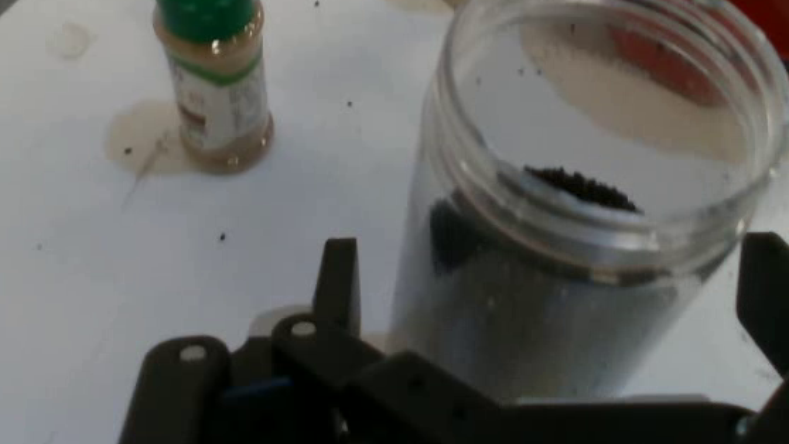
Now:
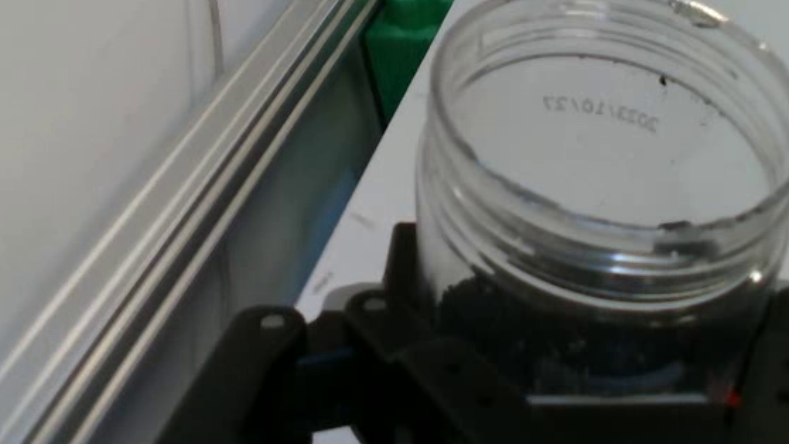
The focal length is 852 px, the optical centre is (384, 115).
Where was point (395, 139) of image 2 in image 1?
out of view
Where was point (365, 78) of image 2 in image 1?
out of view
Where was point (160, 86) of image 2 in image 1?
out of view
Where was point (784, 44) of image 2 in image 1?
out of view
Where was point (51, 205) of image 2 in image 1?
out of view
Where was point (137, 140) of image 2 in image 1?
out of view
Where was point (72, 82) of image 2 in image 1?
out of view
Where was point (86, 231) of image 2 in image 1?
out of view
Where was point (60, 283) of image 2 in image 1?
out of view
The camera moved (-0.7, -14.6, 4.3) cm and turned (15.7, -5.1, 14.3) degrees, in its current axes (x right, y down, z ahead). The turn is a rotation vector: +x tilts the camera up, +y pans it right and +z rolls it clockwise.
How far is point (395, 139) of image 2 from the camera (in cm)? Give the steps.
Same point in image 1: out of view, so can't triangulate
Depth by eye ≈ 63.6 cm
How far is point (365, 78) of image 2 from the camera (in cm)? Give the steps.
Same point in image 1: out of view, so can't triangulate
Depth by eye ≈ 113.6 cm
